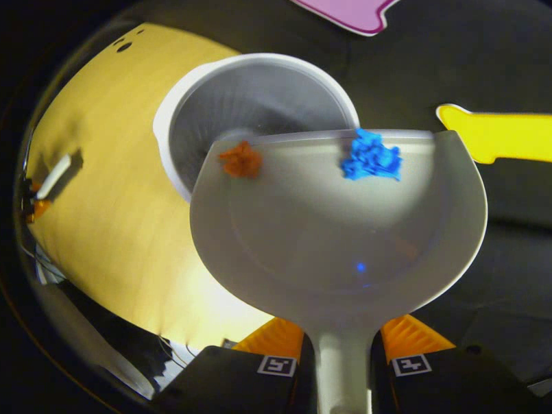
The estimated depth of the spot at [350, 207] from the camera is 0.166 m.
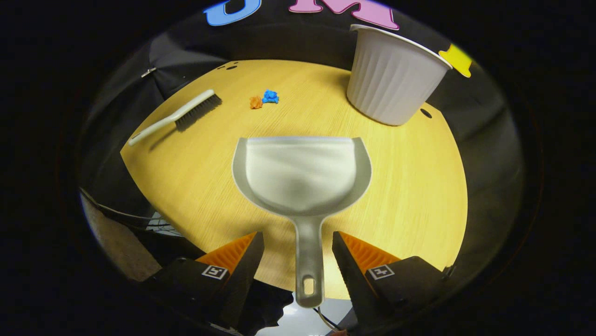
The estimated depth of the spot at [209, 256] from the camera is 0.083 m.
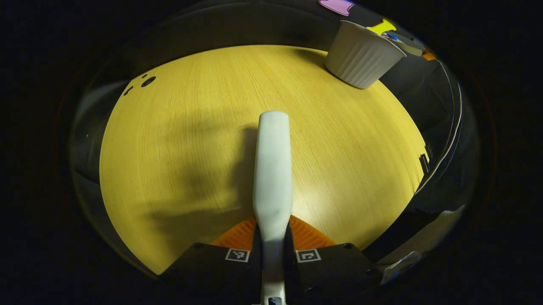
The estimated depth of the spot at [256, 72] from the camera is 0.232 m.
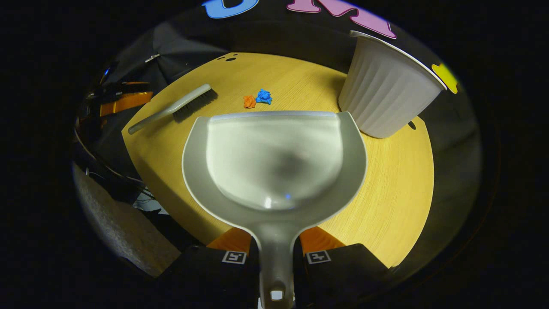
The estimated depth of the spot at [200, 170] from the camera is 0.157 m.
